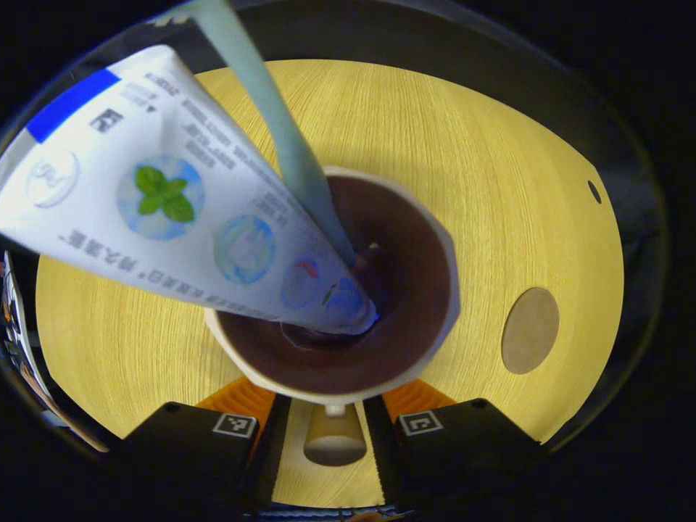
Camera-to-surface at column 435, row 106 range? Approximately 21.2 cm.
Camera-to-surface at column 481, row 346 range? Approximately 17.7 cm.
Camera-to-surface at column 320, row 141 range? Approximately 18.5 cm.
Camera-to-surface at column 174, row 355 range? Approximately 15.1 cm.
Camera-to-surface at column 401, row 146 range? Approximately 19.0 cm.
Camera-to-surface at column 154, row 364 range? Approximately 14.6 cm.
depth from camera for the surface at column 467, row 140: Approximately 21.1 cm.
